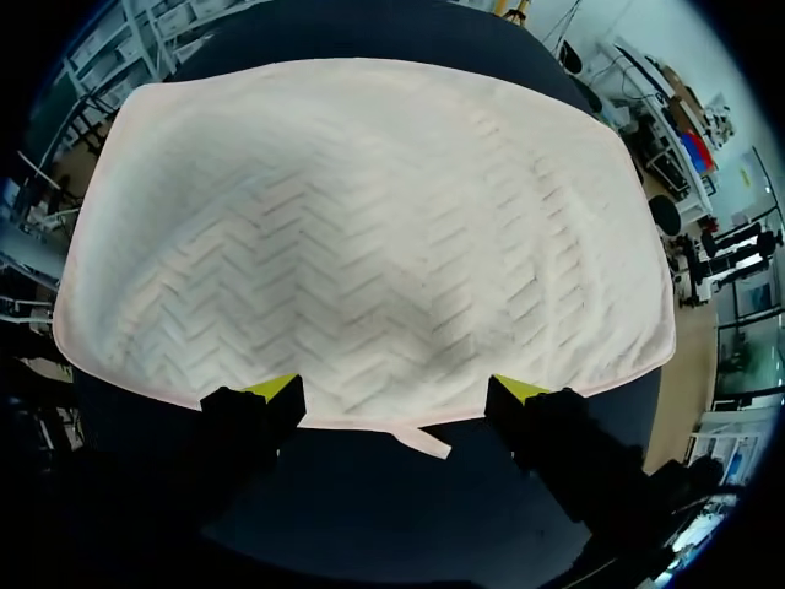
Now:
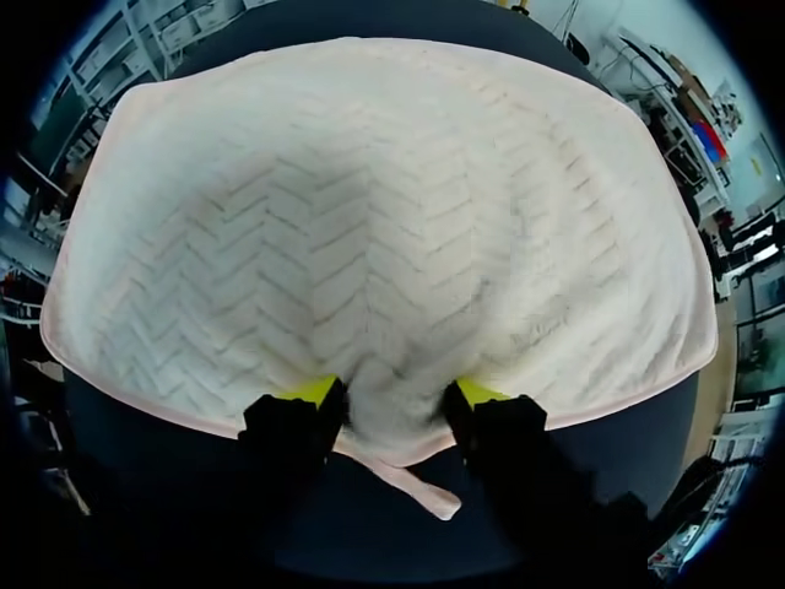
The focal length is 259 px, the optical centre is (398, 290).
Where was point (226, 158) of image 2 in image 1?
[250, 176]
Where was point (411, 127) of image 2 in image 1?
[417, 159]
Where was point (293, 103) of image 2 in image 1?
[311, 127]
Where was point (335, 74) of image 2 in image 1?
[347, 99]
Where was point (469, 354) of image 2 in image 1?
[466, 350]
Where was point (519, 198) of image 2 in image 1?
[504, 224]
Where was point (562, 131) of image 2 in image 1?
[545, 161]
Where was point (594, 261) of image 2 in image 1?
[565, 276]
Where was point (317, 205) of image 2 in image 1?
[341, 228]
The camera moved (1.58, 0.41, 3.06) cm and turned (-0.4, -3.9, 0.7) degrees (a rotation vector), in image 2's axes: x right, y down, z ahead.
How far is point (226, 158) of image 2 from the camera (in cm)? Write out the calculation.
In image 1: (250, 176)
Lens distortion: too large to triangulate
Depth by eye ≈ 12.2 cm
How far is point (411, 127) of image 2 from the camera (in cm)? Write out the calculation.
In image 1: (417, 159)
Lens distortion: too large to triangulate
Depth by eye ≈ 13.1 cm
